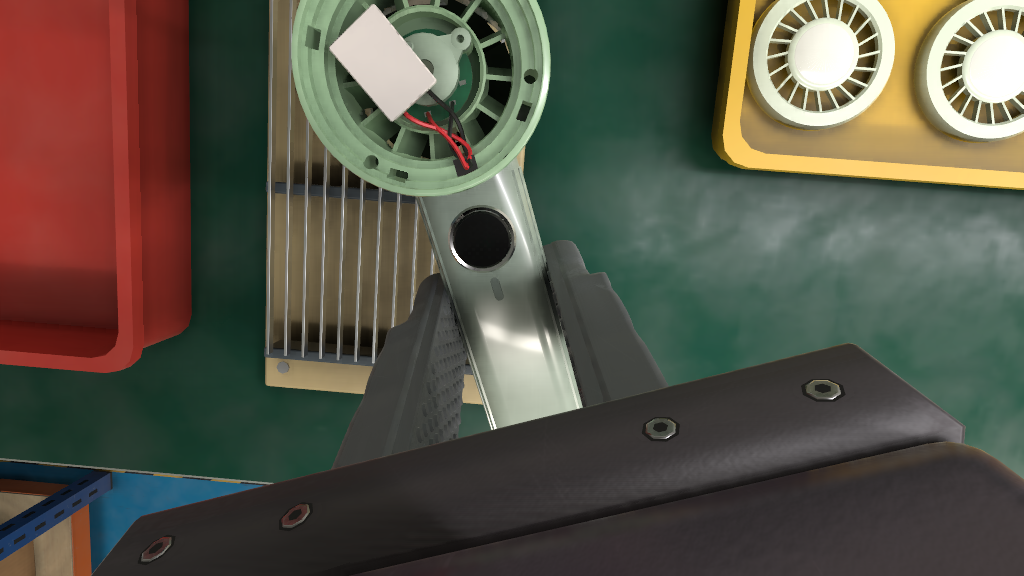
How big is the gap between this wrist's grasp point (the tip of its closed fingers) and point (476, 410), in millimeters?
98

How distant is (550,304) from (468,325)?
27mm

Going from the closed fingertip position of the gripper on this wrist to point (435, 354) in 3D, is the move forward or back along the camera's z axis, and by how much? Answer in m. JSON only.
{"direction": "back", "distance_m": 0.053}

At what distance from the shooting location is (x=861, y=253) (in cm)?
24.3

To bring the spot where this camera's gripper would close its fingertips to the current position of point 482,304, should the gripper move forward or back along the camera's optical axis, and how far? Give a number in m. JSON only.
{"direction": "back", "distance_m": 0.025}

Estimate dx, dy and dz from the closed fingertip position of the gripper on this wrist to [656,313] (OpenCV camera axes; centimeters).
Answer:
(7.3, 1.2, 6.5)

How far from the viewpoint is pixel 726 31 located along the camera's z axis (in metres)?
0.229

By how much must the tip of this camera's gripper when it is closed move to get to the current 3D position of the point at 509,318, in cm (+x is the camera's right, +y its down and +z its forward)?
(0.2, 1.0, -2.4)

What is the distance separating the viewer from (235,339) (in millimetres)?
260

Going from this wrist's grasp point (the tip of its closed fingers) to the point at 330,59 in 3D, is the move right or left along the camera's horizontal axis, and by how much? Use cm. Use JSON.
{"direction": "left", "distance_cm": 4.2}

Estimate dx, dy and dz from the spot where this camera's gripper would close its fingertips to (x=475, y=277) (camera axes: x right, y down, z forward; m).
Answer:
(-0.008, -0.003, -0.027)

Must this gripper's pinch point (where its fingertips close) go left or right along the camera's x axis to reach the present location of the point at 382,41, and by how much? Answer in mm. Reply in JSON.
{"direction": "left", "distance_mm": 28}

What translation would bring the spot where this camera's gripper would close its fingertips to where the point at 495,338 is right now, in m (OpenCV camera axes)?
(-0.003, 0.016, -0.022)

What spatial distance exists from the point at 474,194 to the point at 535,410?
72 millimetres

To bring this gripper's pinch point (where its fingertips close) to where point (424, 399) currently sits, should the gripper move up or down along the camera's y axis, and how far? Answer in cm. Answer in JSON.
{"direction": "down", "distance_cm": 2.5}

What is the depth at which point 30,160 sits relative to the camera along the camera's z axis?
248 mm

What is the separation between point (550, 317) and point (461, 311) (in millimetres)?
28

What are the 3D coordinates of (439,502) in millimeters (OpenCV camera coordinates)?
(-9, 27, 65)

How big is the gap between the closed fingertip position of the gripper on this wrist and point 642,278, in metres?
0.091

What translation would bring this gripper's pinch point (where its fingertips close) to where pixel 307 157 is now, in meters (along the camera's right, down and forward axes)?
(-0.084, -0.056, 0.035)
